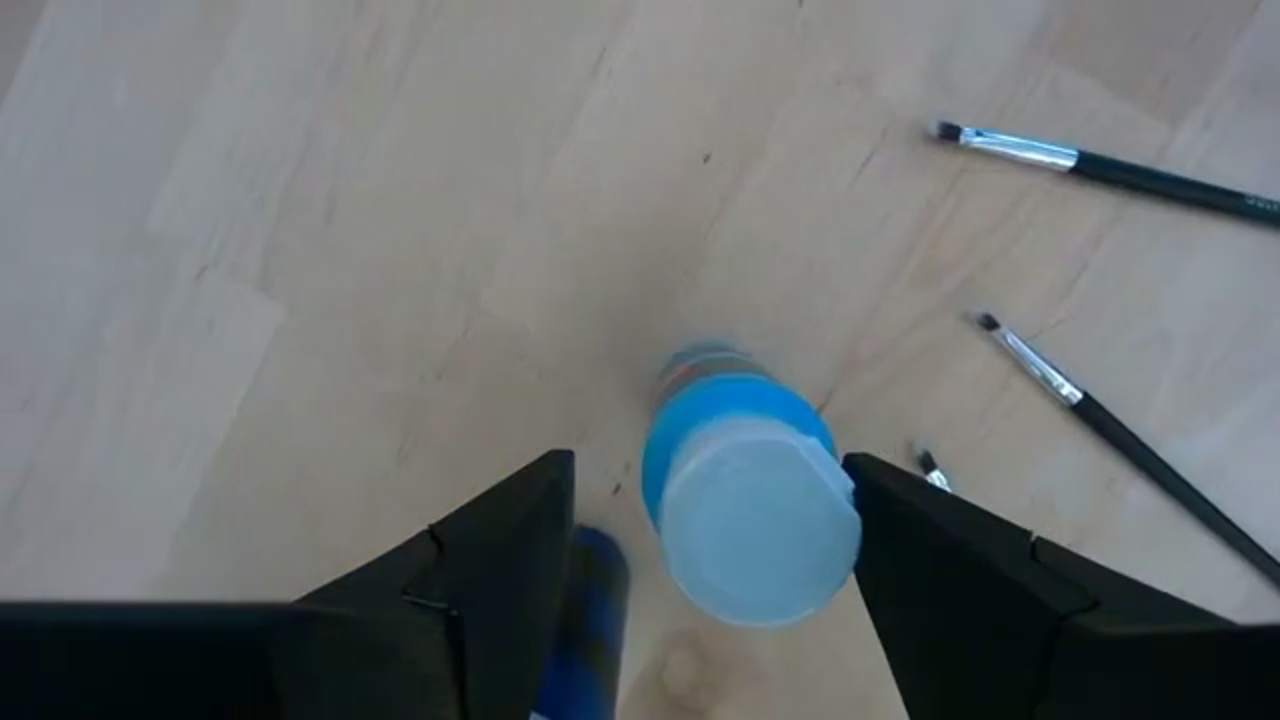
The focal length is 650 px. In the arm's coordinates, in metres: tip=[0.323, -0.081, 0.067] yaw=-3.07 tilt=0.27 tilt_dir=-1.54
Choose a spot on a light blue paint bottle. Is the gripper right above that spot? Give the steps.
Light blue paint bottle: pixel (745, 509)
Going straight down, the gripper lands at: (705, 479)
Error right in the picture ~ 0.002 m
Error up in the picture ~ 0.003 m
Picture right, in the arm's axes = (cos(yaw), sin(yaw)) = (cos(-3.07), sin(-3.07)) = (-0.997, -0.072)
Picture up, in the arm's axes = (-sin(yaw), cos(yaw)) = (0.072, -0.997)
Move = error right * picture right + error up * picture up = 0.002 * (-0.997, -0.072) + 0.003 * (0.072, -0.997) = (-0.002, -0.003) m
Target = tip + move = (0.323, -0.081) + (-0.002, -0.003) = (0.321, -0.084) m
Distance to move = sqrt((-0.002)**2 + (-0.003)**2) = 0.004 m
Lined up (within 0.02 m)? 0.004 < 0.02, so yes
